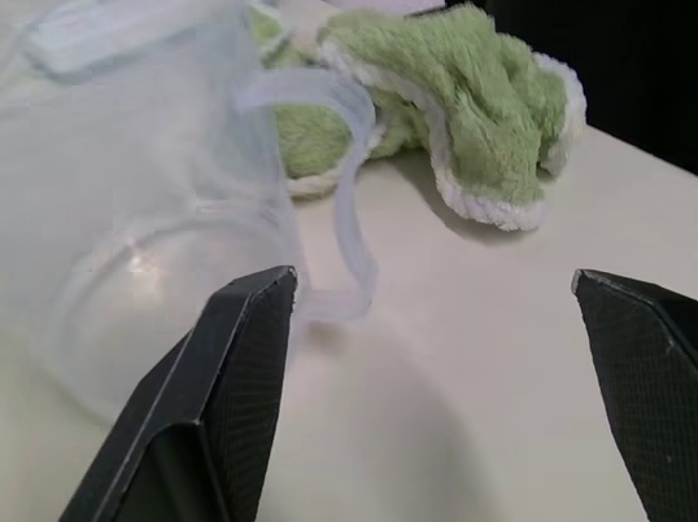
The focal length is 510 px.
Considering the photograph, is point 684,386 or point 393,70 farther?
point 393,70

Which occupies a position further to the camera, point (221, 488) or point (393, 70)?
point (393, 70)

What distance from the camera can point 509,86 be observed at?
20.3 cm

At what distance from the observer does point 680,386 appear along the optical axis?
6.5 centimetres

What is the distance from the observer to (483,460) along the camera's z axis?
5.36 inches

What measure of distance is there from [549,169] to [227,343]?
0.629ft

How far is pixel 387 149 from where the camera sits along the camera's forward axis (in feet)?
0.727

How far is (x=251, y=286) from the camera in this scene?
82 mm

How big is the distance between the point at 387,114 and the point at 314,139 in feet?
0.104

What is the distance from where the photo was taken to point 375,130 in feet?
0.713

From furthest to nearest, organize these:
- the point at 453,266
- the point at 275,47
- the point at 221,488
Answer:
the point at 275,47, the point at 453,266, the point at 221,488

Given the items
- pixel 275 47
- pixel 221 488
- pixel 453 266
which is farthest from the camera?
pixel 275 47

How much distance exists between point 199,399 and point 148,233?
15.4cm

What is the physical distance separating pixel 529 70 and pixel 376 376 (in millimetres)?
136

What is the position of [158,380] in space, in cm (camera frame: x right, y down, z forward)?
(-2.3, 1.5, 6.3)

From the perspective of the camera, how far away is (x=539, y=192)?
0.649ft

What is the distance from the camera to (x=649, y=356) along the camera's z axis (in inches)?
2.84

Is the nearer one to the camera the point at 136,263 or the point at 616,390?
the point at 616,390

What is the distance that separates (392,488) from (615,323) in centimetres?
7.7

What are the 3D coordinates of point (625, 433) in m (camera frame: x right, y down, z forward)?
(0.043, 0.027, 0.079)

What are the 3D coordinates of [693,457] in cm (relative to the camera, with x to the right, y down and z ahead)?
(4.3, 2.4, 6.3)

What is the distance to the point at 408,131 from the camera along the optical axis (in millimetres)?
214
